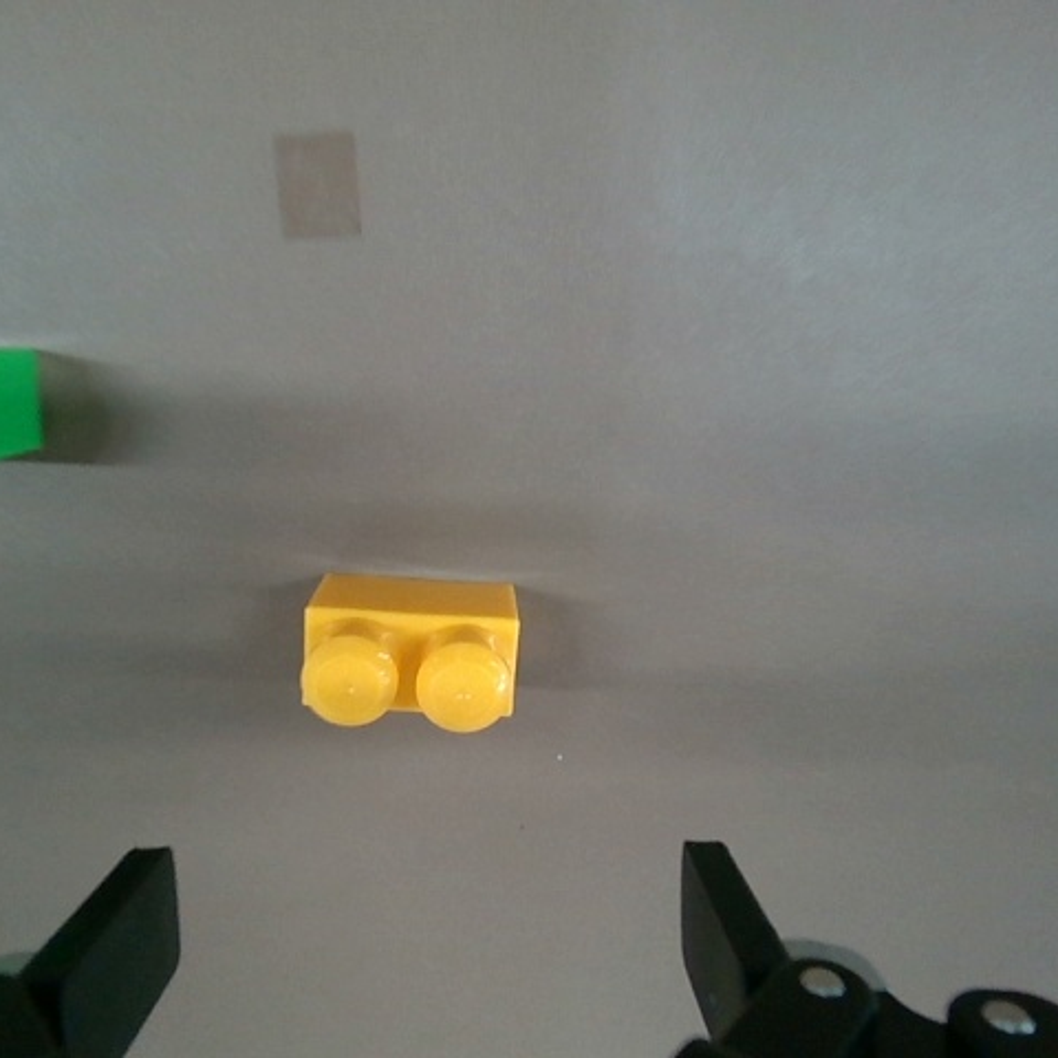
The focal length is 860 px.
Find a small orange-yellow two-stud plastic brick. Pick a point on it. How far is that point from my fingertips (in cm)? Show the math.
Where the fingertips would meet: pixel (433, 861), depth ≈ 16.4 cm
Small orange-yellow two-stud plastic brick: pixel (404, 644), depth ≈ 25.1 cm
Ahead = object depth − fingertip depth = 25.1 − 16.4 = 8.7 cm
Right of the fingertips ≈ -1.4 cm
Down from the fingertips ≈ -3.1 cm
Total distance = √(ahead² + right² + down²) = √(8.7² + (-1.4)² + (-3.1)²) = 9.3 cm
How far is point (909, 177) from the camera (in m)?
0.259
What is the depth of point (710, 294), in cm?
26.4
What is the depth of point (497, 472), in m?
0.274
